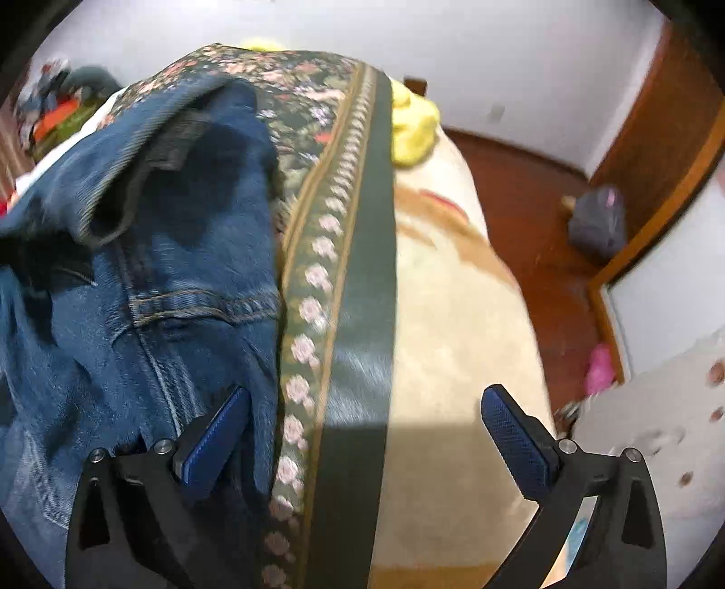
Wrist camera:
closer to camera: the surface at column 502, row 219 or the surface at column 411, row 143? The surface at column 411, row 143.
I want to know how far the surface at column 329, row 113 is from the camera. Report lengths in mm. 266 millimetres.
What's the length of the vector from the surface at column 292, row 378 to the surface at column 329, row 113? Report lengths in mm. 299 millimetres.
